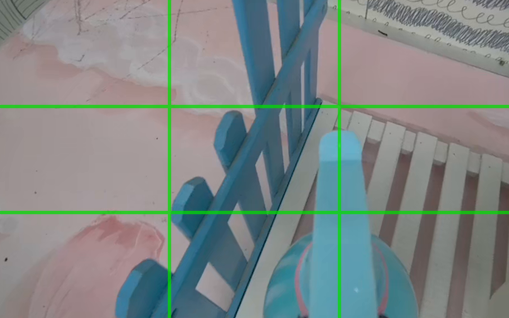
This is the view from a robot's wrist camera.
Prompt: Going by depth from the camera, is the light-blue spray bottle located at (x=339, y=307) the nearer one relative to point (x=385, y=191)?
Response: Yes

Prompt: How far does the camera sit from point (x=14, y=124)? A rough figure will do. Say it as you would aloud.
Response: Forty-one centimetres

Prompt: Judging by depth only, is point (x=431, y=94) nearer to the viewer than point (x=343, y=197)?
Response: No

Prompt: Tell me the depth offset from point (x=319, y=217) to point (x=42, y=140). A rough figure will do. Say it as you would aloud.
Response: Thirty-one centimetres

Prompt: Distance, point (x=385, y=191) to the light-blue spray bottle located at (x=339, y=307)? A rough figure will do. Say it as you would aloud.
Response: Twenty-six centimetres

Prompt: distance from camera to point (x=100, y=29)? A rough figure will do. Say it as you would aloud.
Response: Forty-six centimetres

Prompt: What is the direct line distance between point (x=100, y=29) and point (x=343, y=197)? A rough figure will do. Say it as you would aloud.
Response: Forty-four centimetres

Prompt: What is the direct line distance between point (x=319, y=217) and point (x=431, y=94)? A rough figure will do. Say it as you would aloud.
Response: Thirty-four centimetres

